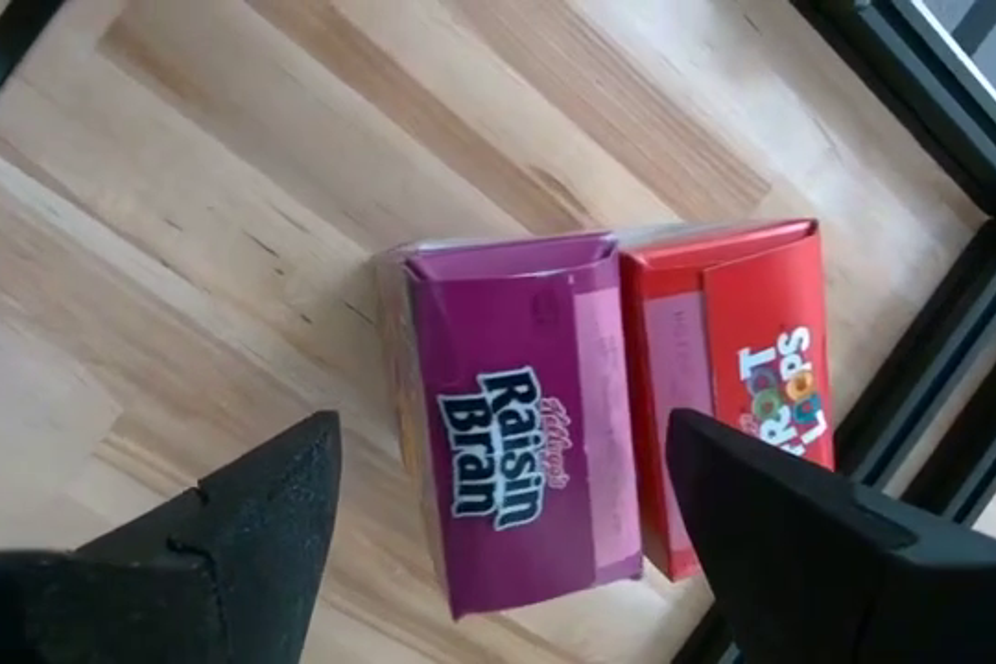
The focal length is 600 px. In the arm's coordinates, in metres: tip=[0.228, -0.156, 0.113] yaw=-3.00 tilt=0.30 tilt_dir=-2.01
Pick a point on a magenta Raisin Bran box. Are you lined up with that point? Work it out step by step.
Magenta Raisin Bran box: at (513, 434)
Going straight down, the gripper lands at: (518, 433)
Offset right in the picture: about -0.002 m
Offset up in the picture: about 0.000 m
Picture right, in the arm's axes = (cos(yaw), sin(yaw)) = (cos(-3.00), sin(-3.00)) = (-0.990, -0.141)
Picture up, in the arm's axes = (-sin(yaw), cos(yaw)) = (0.141, -0.990)
Move = offset right * picture right + offset up * picture up = -0.002 * (-0.990, -0.141) + 0.000 * (0.141, -0.990) = (0.002, 0.000) m
New position = tip + move = (0.228, -0.156) + (0.002, 0.000) = (0.230, -0.156) m
Length of the move = sqrt(0.002^2 + 0.000^2) = 0.002 m
Lined up (within 0.02 m)? 0.002 < 0.02, so yes
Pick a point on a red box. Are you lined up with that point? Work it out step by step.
Red box: at (744, 397)
Going straight down, the gripper lands at: (518, 433)
Offset right in the picture: about 0.049 m
Offset up in the picture: about 0.003 m
Picture right, in the arm's axes = (cos(yaw), sin(yaw)) = (cos(-3.00), sin(-3.00)) = (-0.990, -0.141)
Picture up, in the arm's axes = (-sin(yaw), cos(yaw)) = (0.141, -0.990)
Move = offset right * picture right + offset up * picture up = 0.049 * (-0.990, -0.141) + 0.003 * (0.141, -0.990) = (-0.048, -0.010) m
New position = tip + move = (0.228, -0.156) + (-0.048, -0.010) = (0.180, -0.166) m
Length of the move = sqrt((-0.048)^2 + (-0.010)^2) = 0.049 m
Lined up (within 0.02 m)? 0.049 >= 0.02, so no
